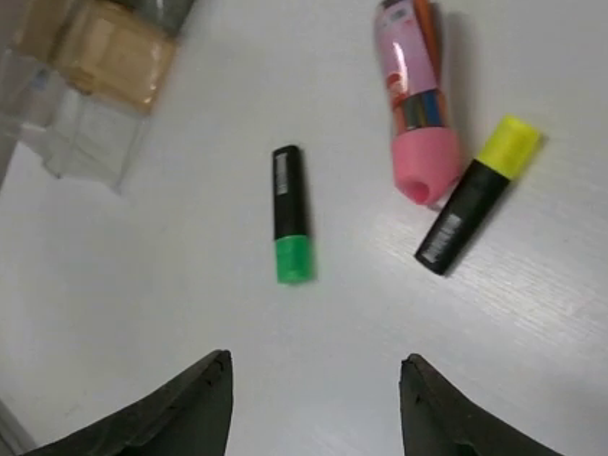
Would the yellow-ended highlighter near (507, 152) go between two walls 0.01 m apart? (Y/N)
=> N
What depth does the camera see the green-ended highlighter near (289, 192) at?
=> about 0.42 m
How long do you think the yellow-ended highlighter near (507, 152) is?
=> about 0.10 m
